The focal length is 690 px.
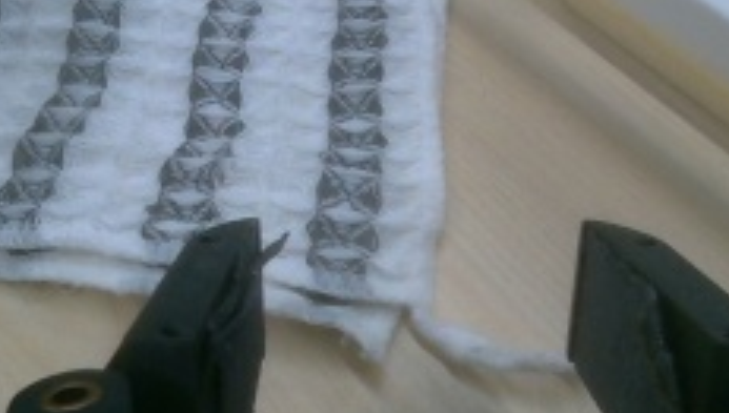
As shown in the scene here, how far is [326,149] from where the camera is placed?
0.160 m

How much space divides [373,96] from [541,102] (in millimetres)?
43

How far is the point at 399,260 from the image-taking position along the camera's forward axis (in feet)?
0.477

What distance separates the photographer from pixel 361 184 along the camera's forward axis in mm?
154

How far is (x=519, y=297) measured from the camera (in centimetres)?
14.4

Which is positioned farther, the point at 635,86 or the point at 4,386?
the point at 635,86

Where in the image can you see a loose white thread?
(484,354)

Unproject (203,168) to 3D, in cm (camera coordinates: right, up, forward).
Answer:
(-3.6, 0.9, 15.5)

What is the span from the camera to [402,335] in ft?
0.460

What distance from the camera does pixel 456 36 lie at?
0.188 m

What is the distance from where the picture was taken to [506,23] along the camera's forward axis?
190 mm

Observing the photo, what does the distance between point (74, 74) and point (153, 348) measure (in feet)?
0.416

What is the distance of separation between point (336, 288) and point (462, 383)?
0.031m

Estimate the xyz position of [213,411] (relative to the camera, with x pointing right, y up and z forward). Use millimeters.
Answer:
(-16, -22, 71)

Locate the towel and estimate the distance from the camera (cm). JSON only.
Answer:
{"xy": [209, 52], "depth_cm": 17.7}

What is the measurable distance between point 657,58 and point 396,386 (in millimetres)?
110

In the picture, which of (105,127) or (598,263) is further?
(105,127)

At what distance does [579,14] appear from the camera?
0.192 meters

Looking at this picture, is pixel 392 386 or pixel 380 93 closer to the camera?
pixel 392 386
